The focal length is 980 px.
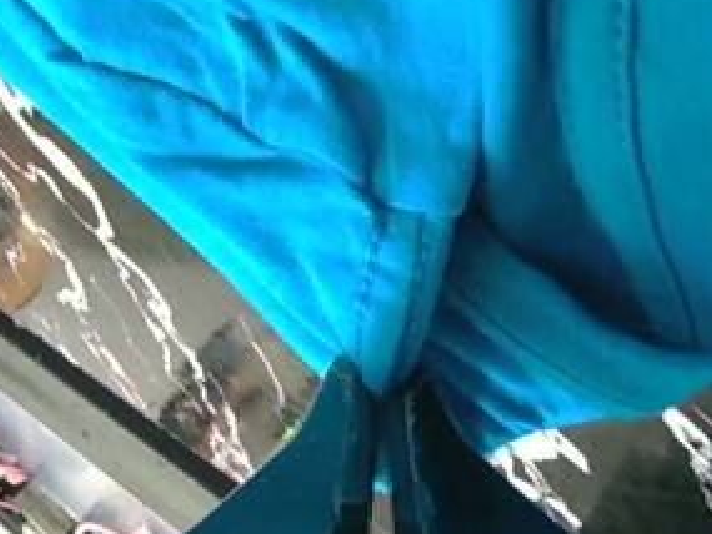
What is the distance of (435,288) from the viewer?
0.14m

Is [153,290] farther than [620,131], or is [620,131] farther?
[153,290]

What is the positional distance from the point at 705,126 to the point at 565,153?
0.02 m

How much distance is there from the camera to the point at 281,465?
4.02 inches

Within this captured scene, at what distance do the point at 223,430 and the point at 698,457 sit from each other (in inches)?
8.35

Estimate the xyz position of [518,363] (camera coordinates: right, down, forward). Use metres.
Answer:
(0.023, 0.014, 0.141)

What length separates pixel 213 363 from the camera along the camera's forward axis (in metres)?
0.29

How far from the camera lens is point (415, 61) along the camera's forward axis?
0.404ft

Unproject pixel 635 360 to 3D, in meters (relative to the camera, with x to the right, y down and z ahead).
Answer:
(0.036, 0.012, 0.125)

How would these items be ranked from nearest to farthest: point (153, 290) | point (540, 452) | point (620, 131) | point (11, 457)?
1. point (620, 131)
2. point (540, 452)
3. point (153, 290)
4. point (11, 457)

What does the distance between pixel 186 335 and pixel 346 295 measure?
0.449 ft

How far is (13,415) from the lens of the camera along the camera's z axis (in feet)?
2.33

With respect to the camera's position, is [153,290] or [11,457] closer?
[153,290]

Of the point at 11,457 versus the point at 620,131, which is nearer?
the point at 620,131

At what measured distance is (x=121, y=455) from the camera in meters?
0.49

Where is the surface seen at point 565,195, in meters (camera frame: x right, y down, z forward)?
(0.025, -0.009, 0.117)

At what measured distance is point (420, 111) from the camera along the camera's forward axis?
0.13 m

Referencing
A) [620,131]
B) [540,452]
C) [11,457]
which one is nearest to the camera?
[620,131]

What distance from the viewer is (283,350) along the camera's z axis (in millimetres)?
240

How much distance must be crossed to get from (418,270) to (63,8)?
7.7 cm

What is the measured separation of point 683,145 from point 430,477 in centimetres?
4.3

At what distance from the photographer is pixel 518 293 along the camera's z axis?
0.432 ft

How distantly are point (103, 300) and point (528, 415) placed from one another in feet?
0.66
